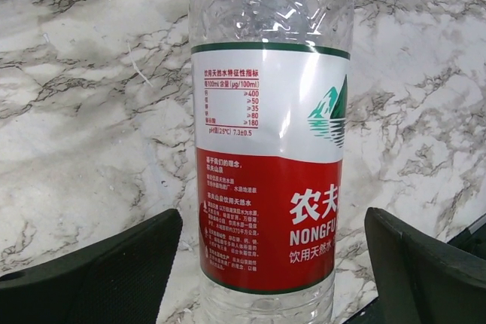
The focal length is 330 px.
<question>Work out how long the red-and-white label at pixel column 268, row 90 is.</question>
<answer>The estimated length of the red-and-white label at pixel column 268, row 90 is 0.090 metres.</answer>
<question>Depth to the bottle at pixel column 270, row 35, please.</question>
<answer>Looking through the camera, the bottle at pixel column 270, row 35 is about 0.109 metres away.</answer>
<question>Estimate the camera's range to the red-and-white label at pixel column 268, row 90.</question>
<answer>In this image, the depth of the red-and-white label at pixel column 268, row 90 is roughly 0.110 metres.</answer>
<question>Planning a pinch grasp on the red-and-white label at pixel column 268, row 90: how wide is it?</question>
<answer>The red-and-white label at pixel column 268, row 90 is approximately 0.057 metres in width.</answer>
